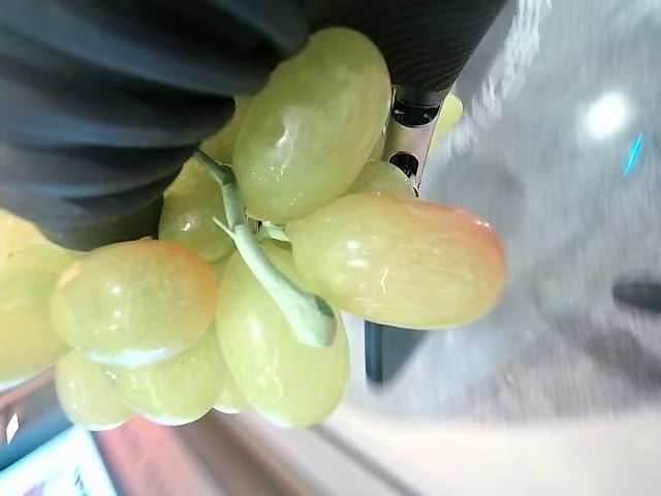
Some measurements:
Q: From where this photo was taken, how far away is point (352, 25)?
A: around 5.8 cm
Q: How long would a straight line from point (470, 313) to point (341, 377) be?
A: around 3.6 cm
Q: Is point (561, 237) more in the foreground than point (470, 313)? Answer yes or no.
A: no
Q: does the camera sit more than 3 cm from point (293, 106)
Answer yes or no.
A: yes
